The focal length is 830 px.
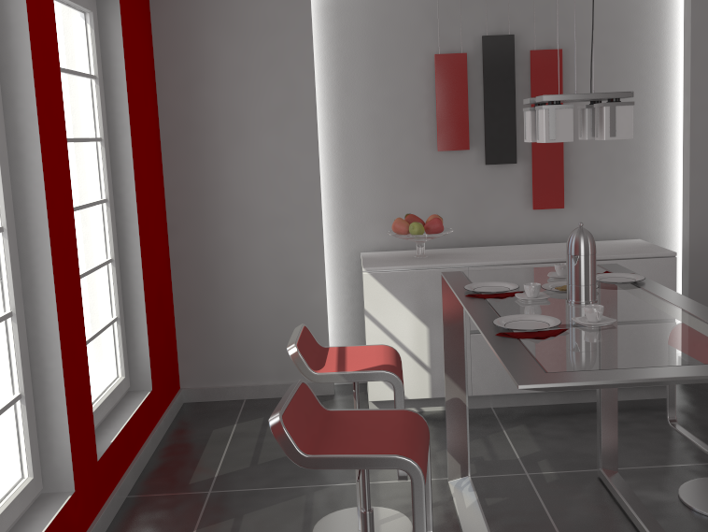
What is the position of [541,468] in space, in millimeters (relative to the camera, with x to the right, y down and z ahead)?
(901, 974, 3980)

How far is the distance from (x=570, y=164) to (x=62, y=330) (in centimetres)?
338

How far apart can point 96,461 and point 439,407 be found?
2067 millimetres

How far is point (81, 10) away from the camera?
4027 mm

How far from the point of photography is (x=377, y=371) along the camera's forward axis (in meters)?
3.14

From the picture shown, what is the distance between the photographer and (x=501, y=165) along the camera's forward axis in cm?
529

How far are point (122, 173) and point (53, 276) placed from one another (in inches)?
52.7

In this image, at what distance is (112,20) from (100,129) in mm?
570

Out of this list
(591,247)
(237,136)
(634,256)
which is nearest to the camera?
(591,247)

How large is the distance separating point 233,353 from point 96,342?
1.32 meters

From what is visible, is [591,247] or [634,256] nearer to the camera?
[591,247]

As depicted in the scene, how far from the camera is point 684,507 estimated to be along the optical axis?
11.5ft

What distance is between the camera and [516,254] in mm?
4898

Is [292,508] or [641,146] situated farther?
[641,146]

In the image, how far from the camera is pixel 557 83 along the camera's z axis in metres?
5.15

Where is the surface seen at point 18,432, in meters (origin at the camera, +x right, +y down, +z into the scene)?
(-1.23, 0.61, 3.08)

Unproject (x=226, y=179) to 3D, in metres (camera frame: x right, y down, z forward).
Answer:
(-0.78, -0.53, 5.08)

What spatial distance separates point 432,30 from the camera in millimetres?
5153

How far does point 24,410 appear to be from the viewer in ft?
10.2

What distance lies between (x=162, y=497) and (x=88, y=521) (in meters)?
0.51

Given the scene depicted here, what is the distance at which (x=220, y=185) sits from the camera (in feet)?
16.7

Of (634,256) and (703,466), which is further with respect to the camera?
(634,256)

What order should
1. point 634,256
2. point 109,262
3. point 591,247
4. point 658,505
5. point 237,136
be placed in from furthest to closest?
point 237,136 → point 634,256 → point 109,262 → point 658,505 → point 591,247
